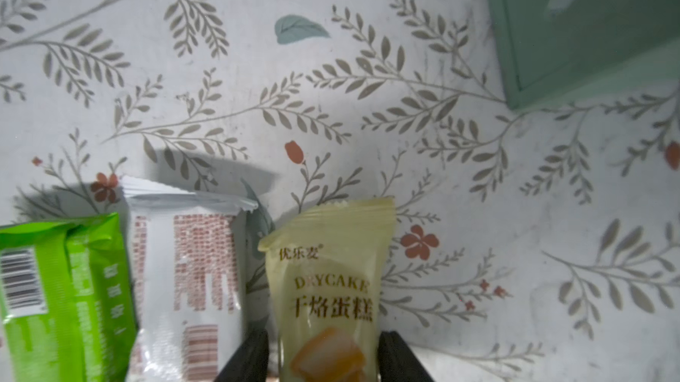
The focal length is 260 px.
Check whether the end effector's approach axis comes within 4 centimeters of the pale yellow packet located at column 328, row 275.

Yes.

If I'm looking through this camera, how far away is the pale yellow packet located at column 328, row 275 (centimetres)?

The pale yellow packet located at column 328, row 275 sits about 9 centimeters away.

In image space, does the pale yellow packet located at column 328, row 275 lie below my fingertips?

No.

